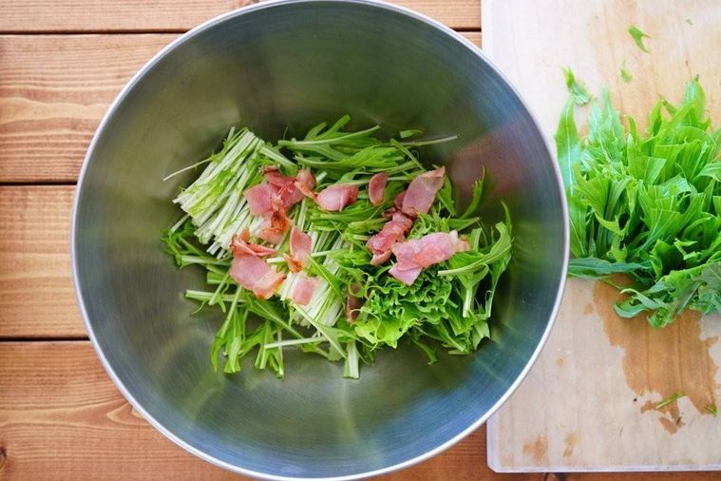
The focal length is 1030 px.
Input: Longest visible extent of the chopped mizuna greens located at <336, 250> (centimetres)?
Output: about 17.6 centimetres
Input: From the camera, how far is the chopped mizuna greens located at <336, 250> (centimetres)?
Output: about 53.4 centimetres
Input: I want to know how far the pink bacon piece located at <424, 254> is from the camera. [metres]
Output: about 0.507 metres
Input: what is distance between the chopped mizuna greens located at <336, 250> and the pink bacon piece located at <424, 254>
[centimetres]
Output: about 5.2 centimetres
